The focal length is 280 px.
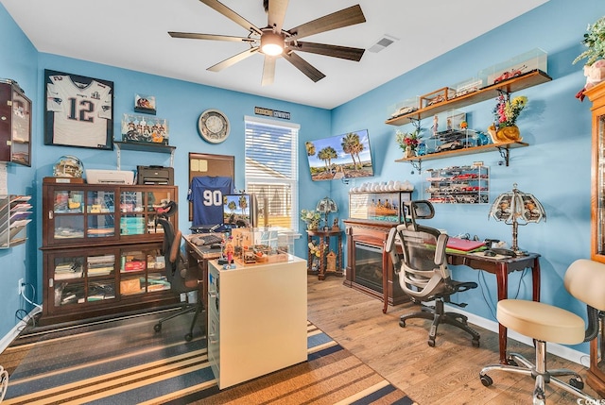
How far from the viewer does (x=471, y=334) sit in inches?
97.0

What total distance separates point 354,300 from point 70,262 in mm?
3253

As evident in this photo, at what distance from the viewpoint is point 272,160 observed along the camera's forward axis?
4668 millimetres

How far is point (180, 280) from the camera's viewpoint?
8.46 ft

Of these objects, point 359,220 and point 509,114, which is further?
point 359,220

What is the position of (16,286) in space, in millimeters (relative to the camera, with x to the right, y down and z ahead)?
(-2766, 814, 2676)

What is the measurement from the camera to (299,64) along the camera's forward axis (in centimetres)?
244

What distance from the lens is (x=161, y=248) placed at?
3.32 m

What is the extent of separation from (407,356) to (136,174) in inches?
143

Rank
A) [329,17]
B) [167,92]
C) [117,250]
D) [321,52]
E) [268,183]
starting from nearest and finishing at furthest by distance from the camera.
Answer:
[329,17]
[321,52]
[117,250]
[167,92]
[268,183]

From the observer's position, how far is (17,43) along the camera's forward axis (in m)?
2.62

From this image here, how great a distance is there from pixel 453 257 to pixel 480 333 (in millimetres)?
884

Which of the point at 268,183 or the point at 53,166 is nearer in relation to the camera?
the point at 53,166

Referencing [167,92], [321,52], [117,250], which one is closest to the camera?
[321,52]

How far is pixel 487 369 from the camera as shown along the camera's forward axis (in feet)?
6.24

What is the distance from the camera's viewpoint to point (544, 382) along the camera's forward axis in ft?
5.66

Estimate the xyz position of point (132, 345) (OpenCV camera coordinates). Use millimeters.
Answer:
(-1499, 1261, 2443)

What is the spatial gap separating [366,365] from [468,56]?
10.6 ft

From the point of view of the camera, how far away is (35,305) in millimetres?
3025

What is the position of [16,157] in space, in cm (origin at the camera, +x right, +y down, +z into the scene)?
(-255, -40, 246)

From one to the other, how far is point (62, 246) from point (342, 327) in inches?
118

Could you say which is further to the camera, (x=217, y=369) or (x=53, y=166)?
(x=53, y=166)

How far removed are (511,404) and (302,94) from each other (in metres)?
4.23
